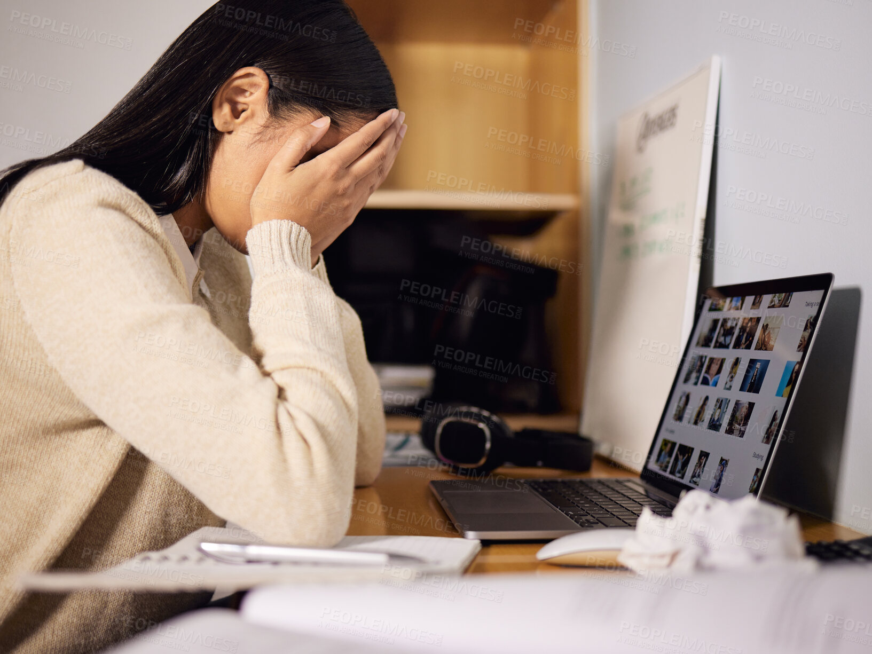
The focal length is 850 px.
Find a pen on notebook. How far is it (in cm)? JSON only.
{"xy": [303, 554], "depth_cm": 47.9}
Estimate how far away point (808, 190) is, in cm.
63.9
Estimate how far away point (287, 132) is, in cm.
65.6
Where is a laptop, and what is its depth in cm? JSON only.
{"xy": [688, 430], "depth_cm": 68.6}
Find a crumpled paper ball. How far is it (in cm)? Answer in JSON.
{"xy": [713, 535], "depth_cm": 44.2}
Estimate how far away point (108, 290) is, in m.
0.52
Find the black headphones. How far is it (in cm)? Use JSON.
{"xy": [498, 441], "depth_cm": 81.3}
